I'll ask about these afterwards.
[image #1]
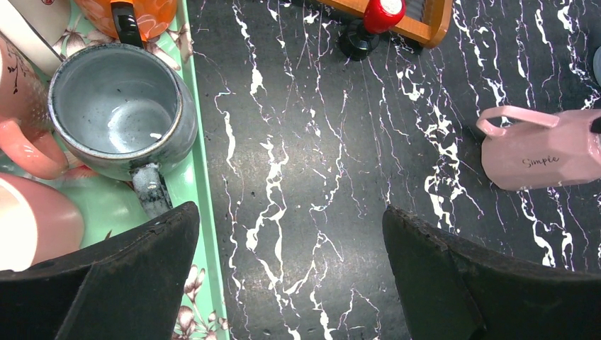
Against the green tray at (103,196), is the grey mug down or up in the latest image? up
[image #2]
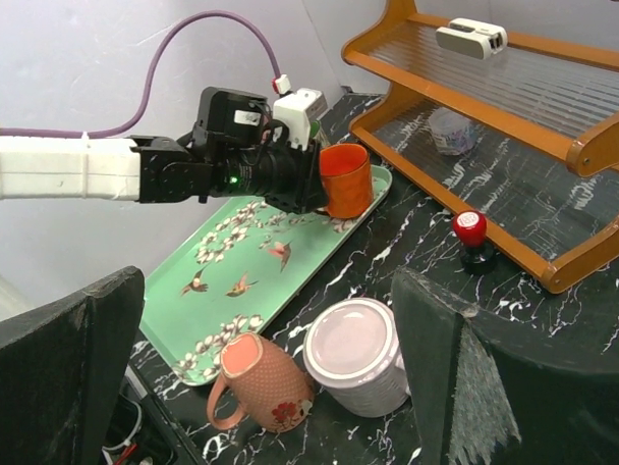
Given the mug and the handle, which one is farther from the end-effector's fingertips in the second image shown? the handle
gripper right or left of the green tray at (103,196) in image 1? right
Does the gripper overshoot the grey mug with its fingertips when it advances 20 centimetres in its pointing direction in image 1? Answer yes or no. yes
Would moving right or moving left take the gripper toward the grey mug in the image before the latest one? left
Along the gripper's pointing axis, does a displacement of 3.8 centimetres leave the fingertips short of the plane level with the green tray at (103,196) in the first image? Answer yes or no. yes
